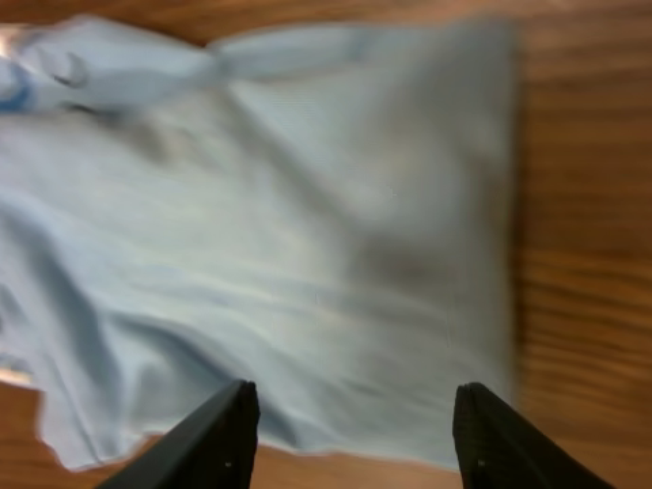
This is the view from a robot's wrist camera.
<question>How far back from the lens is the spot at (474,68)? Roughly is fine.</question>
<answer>14 centimetres</answer>
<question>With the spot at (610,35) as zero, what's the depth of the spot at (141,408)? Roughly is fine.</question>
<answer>9 centimetres</answer>
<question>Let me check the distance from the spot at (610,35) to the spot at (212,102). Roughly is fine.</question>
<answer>13 centimetres</answer>
